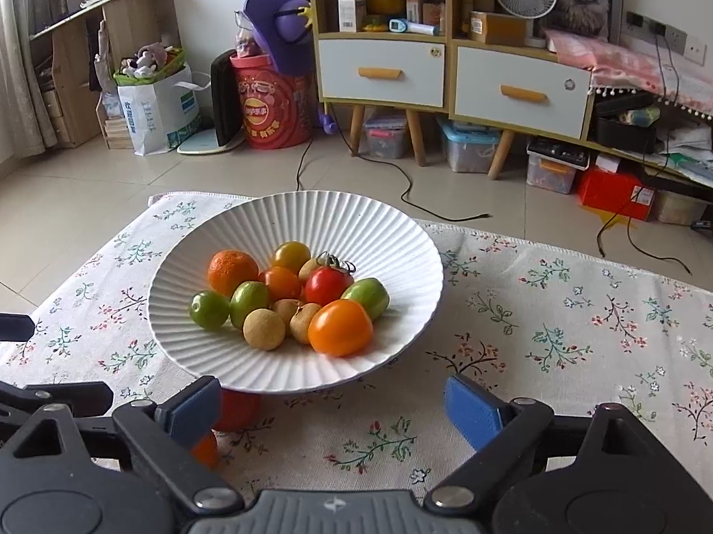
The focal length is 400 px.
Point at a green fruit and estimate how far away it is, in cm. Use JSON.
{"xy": [368, 292], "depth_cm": 24.4}
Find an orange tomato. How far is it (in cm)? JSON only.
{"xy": [283, 284], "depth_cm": 27.9}
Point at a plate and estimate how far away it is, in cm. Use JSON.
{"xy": [389, 248], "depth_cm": 30.2}
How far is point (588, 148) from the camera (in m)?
0.89
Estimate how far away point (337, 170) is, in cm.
114.8
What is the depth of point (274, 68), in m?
1.12
